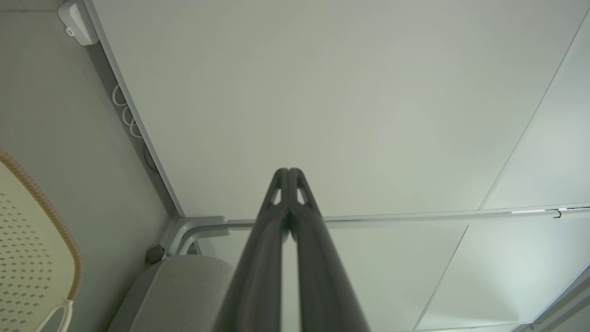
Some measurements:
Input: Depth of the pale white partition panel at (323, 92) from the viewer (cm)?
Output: 60.9 cm
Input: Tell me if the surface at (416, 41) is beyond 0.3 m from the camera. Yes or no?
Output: yes
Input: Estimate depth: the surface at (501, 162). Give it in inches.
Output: 29.0 in
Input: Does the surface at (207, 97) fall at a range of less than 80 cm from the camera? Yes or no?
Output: yes
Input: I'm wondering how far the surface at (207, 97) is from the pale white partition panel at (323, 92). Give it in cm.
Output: 31.3 cm
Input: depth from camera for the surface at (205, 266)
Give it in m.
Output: 0.656 m
